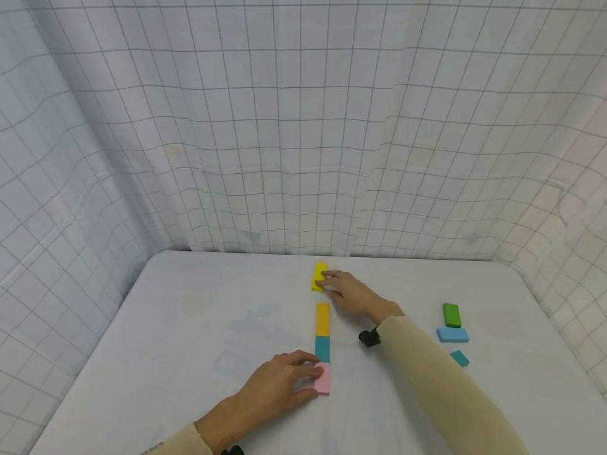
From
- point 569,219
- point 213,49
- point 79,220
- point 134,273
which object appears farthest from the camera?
point 134,273

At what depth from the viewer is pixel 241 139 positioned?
2.024 feet

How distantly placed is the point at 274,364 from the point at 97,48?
670mm

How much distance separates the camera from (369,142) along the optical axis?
0.64 meters

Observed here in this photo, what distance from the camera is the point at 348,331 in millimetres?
657

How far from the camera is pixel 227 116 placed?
58.1 centimetres

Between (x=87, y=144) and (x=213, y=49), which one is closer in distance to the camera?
(x=213, y=49)

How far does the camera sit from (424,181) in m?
0.70

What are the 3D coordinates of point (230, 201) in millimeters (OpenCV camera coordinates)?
(-179, -70, 736)

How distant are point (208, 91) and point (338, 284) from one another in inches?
20.11

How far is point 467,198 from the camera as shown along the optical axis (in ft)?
2.35

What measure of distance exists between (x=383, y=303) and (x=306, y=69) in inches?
19.80

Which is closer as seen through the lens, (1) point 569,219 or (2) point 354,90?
(2) point 354,90

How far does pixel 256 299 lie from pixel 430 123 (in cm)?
57.2

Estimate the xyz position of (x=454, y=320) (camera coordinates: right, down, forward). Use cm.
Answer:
(33.7, 23.1, 68.9)

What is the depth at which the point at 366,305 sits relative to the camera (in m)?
0.60

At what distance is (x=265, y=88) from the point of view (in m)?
0.55

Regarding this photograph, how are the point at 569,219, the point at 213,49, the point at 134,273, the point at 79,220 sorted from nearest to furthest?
the point at 213,49 < the point at 79,220 < the point at 569,219 < the point at 134,273

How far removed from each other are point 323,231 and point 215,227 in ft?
0.95

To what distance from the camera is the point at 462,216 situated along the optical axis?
755 millimetres

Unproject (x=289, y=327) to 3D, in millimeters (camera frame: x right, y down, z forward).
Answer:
(-32, 247, 673)

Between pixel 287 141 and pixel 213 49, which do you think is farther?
pixel 287 141

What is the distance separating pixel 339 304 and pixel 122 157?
1.937ft
